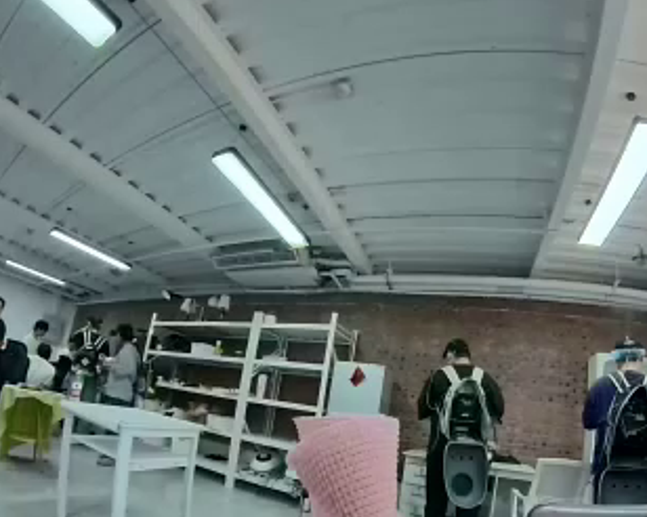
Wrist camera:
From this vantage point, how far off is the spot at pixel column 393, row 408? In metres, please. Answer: ~3.05 meters
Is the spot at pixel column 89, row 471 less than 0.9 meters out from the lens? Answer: no
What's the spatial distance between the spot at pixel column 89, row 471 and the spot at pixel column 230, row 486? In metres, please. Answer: ~1.43 meters
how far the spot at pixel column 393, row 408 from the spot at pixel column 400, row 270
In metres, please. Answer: ~1.77 meters
